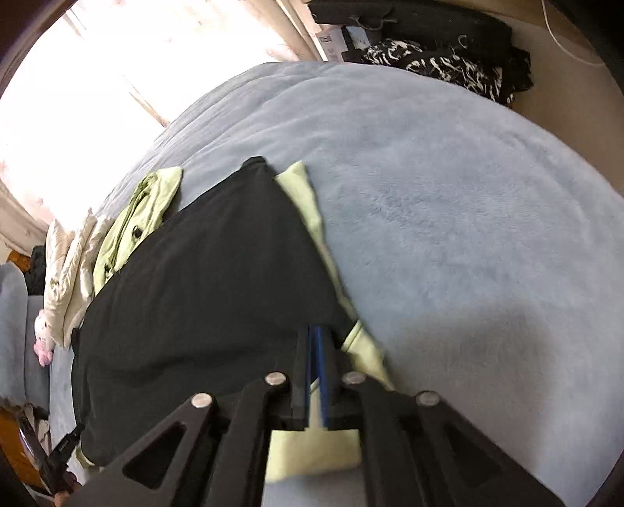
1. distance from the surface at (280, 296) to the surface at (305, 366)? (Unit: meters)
Approximately 0.068 m.
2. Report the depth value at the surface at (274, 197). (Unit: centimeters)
Approximately 19.3 cm.
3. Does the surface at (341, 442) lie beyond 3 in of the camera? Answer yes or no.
Yes.
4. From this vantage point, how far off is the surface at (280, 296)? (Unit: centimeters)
Approximately 14.8 cm.
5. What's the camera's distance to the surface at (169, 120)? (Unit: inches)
Approximately 34.5 in.
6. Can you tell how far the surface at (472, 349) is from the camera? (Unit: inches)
Approximately 3.7 in.
